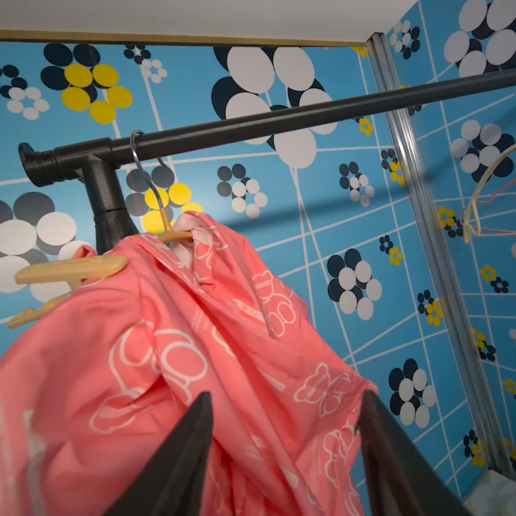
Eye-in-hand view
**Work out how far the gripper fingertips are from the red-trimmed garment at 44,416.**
About 9.6 cm from the red-trimmed garment at 44,416.

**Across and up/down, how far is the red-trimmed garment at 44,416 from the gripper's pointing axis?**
Go 9.3 cm to the left and 2.0 cm down.

